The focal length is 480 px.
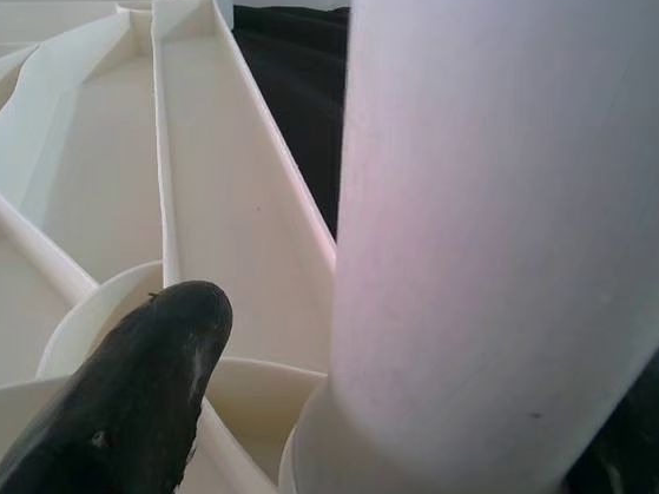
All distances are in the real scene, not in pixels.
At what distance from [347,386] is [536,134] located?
38mm

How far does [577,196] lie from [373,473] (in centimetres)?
4.3

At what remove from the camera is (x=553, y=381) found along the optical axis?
2.09 inches

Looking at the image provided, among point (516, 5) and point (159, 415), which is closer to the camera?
point (516, 5)

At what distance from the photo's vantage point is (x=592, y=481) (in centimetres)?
6.2

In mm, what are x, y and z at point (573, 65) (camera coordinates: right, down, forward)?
(21, -16, 42)

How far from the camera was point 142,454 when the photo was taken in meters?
0.063

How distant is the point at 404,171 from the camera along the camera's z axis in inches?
2.10

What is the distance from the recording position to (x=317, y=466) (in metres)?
0.070

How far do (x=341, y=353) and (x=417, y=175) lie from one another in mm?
26

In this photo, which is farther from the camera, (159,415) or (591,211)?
(159,415)

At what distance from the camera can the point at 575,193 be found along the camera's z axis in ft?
0.150

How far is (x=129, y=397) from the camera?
63mm

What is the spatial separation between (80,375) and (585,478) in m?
0.069

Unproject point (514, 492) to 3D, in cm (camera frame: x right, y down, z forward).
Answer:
(2.4, 3.2, 6.1)

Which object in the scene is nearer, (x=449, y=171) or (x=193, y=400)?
(x=449, y=171)

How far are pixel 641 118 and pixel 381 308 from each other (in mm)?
32

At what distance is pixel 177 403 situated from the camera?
72 mm

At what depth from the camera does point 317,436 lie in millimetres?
70

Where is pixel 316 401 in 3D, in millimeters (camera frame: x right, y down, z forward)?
(-2, 24, 73)

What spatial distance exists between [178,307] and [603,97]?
0.067m
